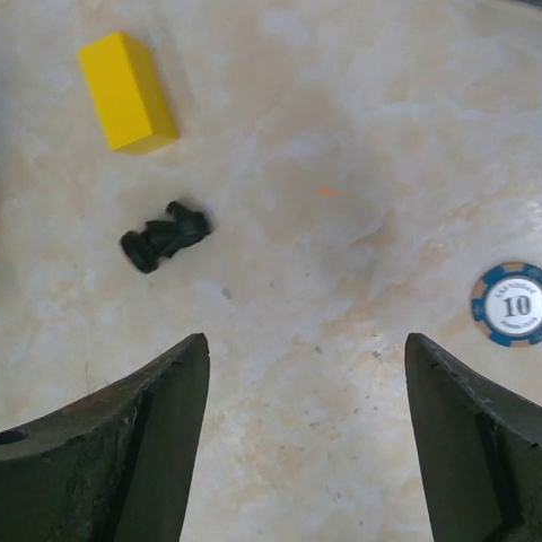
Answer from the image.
Question: how far ahead along the gripper direction is the yellow cube
Answer: 120 mm

Question: Hey, is the hand aimed at the yellow cube to within about 40 mm? True or false?
Answer: false

